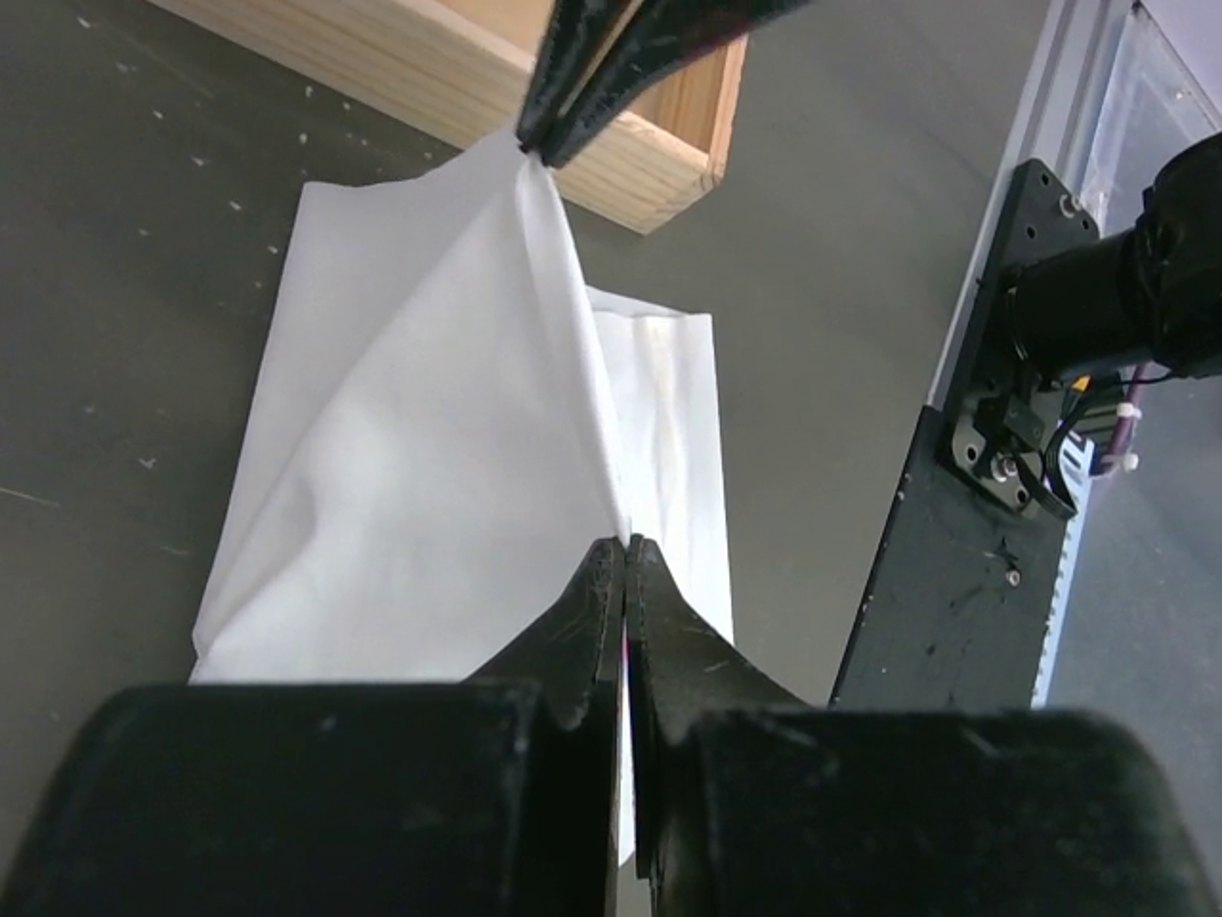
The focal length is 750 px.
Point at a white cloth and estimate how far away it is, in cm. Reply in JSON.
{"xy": [468, 415], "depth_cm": 17.6}
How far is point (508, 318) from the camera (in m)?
0.164
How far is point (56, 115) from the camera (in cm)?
19.5
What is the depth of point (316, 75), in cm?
22.7
